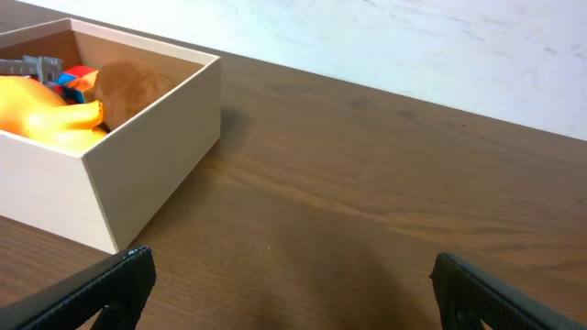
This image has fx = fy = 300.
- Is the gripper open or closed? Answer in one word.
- Open
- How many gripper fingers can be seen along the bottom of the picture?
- two fingers
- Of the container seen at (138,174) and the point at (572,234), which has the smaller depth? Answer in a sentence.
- The container seen at (138,174) and the point at (572,234) differ in depth, and the closer of them is the container seen at (138,174).
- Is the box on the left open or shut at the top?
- open at the top
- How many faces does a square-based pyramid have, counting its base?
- five faces
